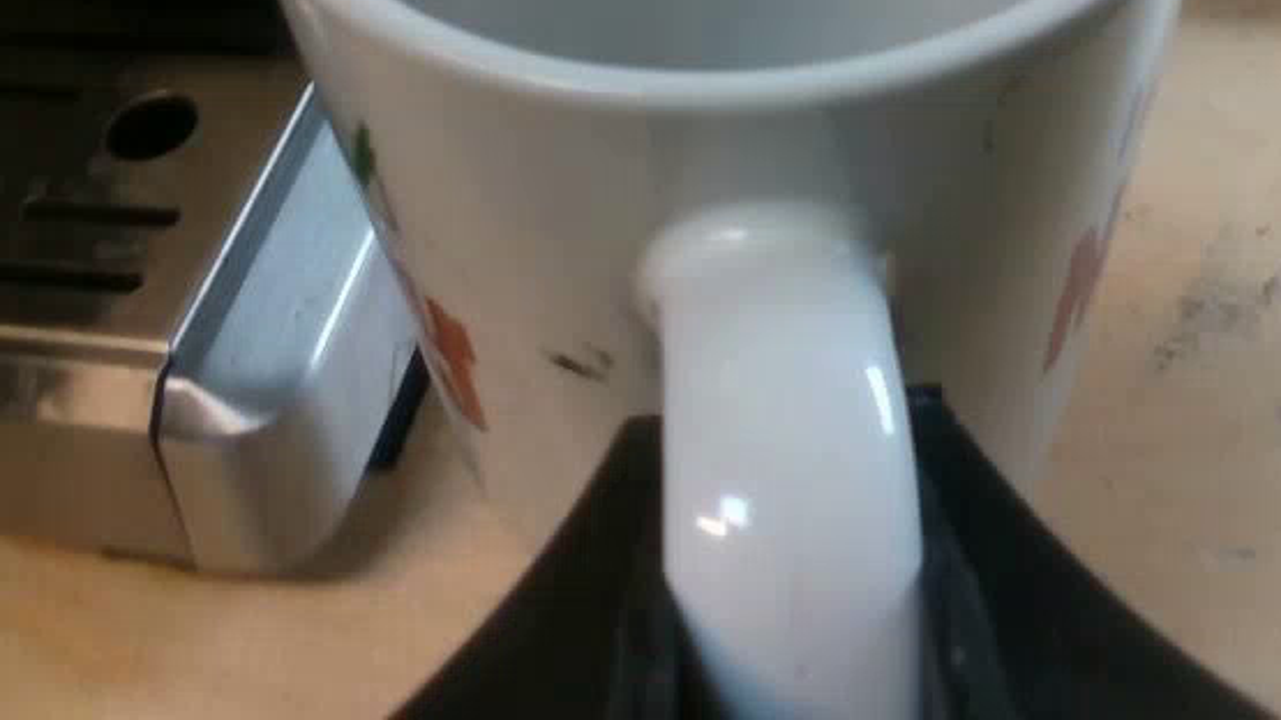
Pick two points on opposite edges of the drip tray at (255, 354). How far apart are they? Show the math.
True size ≈ 10.9 cm
Opposite edges: (207, 54), (207, 568)
Size in the image = 568 - 54 = 514 px
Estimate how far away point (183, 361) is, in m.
0.26
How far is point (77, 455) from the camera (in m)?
0.26
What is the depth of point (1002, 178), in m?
0.12
